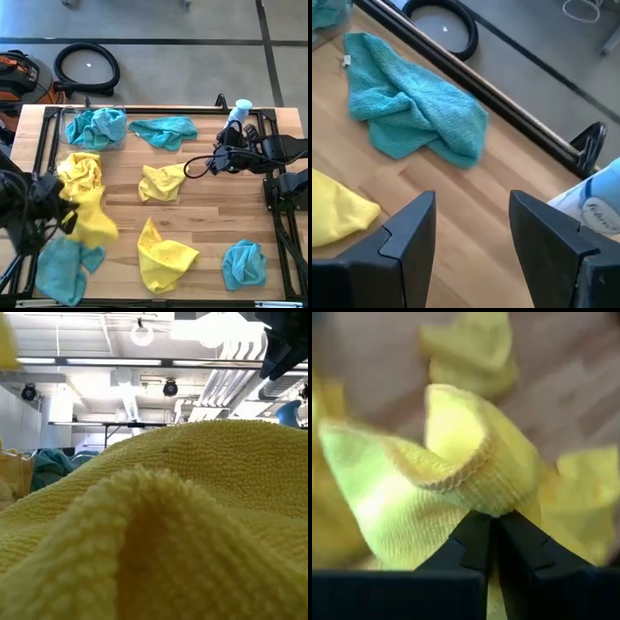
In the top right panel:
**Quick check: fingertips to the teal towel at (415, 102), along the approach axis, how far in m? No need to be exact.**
approximately 0.29 m

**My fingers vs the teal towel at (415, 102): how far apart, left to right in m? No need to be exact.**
left 0.06 m

